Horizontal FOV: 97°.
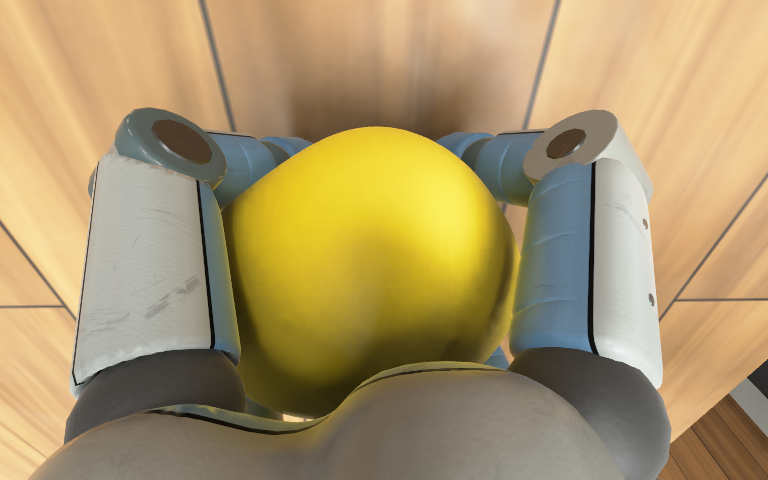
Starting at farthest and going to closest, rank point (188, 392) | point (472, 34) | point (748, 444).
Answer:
1. point (748, 444)
2. point (472, 34)
3. point (188, 392)

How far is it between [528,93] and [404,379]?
0.439 ft

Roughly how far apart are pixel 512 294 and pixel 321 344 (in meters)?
0.053

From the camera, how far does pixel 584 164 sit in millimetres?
69

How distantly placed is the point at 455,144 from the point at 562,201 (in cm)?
5.8

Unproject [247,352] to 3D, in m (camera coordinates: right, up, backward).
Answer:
(-0.029, -0.024, -0.072)

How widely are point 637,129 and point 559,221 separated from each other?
117 millimetres

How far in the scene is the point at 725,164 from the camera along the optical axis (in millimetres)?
154

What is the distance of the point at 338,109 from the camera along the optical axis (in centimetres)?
13.5

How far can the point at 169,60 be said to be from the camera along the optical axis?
0.405 feet

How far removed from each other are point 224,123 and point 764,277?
30.1 centimetres

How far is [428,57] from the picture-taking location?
125mm

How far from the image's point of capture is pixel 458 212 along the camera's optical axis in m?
0.067

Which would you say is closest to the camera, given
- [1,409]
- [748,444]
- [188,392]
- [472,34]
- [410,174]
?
[188,392]

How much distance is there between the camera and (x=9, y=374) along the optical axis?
233 mm

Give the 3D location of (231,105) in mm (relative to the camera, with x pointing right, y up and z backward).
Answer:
(-60, 53, -133)

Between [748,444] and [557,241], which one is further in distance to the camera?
[748,444]

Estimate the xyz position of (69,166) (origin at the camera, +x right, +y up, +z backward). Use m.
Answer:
(-0.135, 0.032, -0.146)

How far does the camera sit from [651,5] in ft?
0.386

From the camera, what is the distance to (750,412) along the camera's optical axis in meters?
1.567

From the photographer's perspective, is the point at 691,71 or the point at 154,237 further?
the point at 691,71

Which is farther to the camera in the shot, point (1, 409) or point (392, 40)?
point (1, 409)

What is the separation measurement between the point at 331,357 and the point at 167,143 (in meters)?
0.055
